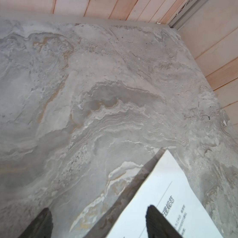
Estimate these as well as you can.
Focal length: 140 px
### Left/right offset of the headed sheet at (164, 188) with respect to the end effector? Use a full sentence.
Measured left/right from the fingertips, the headed sheet at (164, 188) sits 85 mm right.

### Would moving the gripper 90 mm in its pointing direction leave it still before the headed sheet at (164, 188)? Yes or no?
no

